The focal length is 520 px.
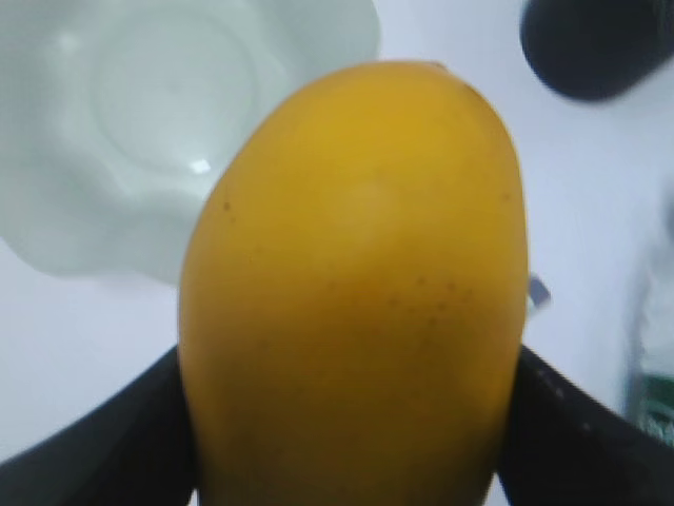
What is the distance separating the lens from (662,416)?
9.47 inches

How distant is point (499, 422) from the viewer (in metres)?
0.095

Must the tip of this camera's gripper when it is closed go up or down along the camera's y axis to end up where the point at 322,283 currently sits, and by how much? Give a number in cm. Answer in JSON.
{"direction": "up", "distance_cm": 2.4}

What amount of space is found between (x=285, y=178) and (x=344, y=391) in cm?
3.5

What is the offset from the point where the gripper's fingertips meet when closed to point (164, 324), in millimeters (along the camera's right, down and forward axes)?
(-94, 16, 154)

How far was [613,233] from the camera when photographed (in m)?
0.293

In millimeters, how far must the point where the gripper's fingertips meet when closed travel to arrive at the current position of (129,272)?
194

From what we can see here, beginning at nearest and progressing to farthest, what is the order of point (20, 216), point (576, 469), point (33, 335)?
point (576, 469), point (20, 216), point (33, 335)

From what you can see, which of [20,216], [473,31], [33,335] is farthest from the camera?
[473,31]

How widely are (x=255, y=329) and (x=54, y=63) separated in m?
0.257

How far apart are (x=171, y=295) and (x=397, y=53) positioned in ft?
0.604

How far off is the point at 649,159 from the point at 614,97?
0.134 ft

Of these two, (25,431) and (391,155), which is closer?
(391,155)

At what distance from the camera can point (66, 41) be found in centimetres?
27.8

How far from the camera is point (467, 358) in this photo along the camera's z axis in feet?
0.281

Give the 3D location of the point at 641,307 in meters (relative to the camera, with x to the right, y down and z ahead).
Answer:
(0.168, 0.041, 0.290)

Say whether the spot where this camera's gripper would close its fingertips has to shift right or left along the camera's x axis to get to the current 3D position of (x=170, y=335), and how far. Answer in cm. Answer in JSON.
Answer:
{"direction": "left", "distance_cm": 9.1}

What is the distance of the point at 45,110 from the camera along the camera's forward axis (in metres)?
0.269

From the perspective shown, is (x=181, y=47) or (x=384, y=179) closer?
(x=384, y=179)

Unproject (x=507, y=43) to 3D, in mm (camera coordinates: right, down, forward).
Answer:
(97, -109, 301)

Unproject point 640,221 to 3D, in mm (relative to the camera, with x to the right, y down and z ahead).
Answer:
(171, -7, 295)

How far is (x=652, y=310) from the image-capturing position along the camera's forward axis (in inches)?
11.40

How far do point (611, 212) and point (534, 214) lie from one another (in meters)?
0.044

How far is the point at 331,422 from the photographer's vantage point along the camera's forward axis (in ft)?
0.273

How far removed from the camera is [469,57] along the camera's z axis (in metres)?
0.299

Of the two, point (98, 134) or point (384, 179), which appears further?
point (98, 134)
